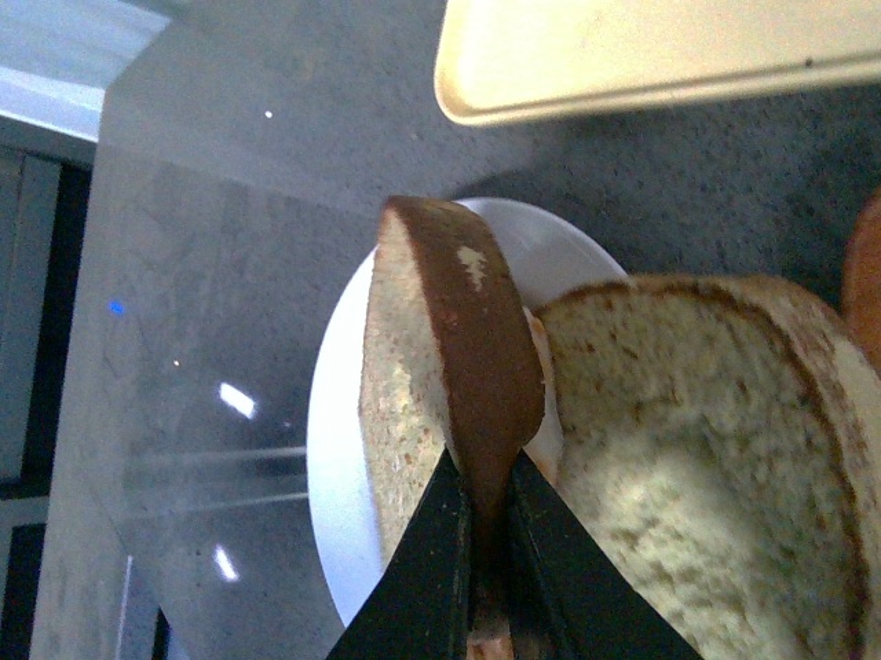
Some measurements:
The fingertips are 10.2 centimetres off the countertop.
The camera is 17.7 centimetres above the countertop.
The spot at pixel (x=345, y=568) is 2.2 centimetres above the countertop.
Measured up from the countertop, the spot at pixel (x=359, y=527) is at 2.2 centimetres.
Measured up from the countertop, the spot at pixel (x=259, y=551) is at 0.0 centimetres.
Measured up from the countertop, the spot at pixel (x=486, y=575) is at 11.3 centimetres.
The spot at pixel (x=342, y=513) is 2.3 centimetres above the countertop.
